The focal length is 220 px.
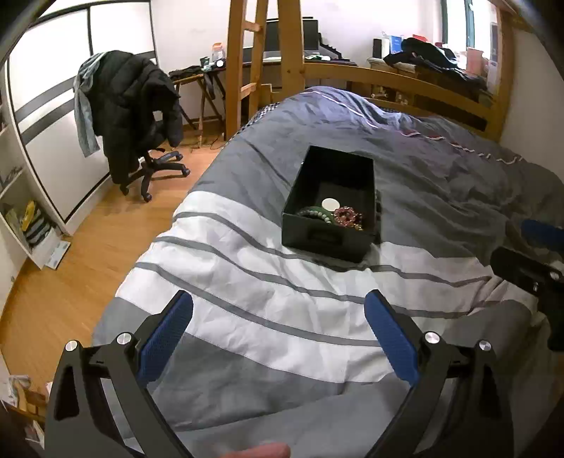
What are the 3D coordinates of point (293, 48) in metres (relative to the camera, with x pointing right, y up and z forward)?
(0.056, 0.763, 0.649)

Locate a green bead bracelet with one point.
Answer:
(315, 213)

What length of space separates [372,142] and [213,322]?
556 mm

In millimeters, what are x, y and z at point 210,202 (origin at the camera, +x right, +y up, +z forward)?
(-98, 46, 297)

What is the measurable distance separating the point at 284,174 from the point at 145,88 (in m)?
1.01

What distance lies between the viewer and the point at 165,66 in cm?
166.1

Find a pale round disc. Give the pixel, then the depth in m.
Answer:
[330,203], 0.355 m

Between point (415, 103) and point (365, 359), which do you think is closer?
point (365, 359)

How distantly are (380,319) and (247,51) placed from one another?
2.19m

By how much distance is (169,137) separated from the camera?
3.994ft

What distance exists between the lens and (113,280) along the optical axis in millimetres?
887

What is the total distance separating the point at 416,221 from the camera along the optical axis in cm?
32.6

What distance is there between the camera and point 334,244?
0.27 metres

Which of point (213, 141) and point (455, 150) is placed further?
point (213, 141)

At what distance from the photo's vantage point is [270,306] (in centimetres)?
23.4

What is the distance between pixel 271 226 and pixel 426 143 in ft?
1.83

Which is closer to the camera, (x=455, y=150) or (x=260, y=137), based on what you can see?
(x=260, y=137)

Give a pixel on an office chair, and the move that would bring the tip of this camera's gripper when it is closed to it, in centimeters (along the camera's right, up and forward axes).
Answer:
(148, 140), offset (-82.3, 62.1, 95.8)

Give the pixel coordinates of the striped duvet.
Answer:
[246,267]

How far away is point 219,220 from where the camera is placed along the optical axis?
27.5 centimetres

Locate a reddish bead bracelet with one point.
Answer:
[347, 216]

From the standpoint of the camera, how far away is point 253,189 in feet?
1.12
